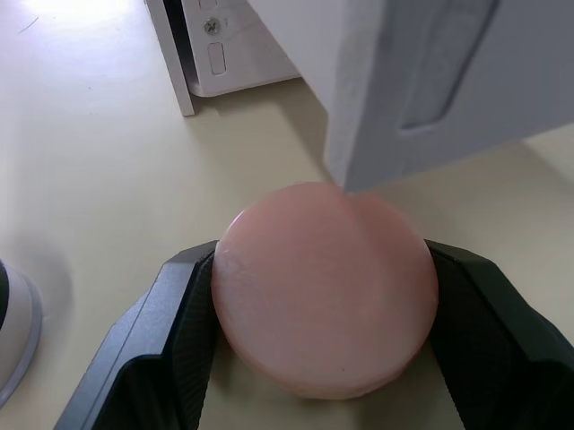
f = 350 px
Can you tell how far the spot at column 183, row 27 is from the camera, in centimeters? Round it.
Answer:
12 centimeters
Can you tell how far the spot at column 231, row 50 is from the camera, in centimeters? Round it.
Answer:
12 centimeters
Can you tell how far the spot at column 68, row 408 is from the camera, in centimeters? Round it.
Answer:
6 centimeters
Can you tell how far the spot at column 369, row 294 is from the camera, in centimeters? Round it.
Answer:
8 centimeters
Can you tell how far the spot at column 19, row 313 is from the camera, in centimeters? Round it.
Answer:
8 centimeters
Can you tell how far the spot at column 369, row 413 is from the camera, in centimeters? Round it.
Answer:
8 centimeters
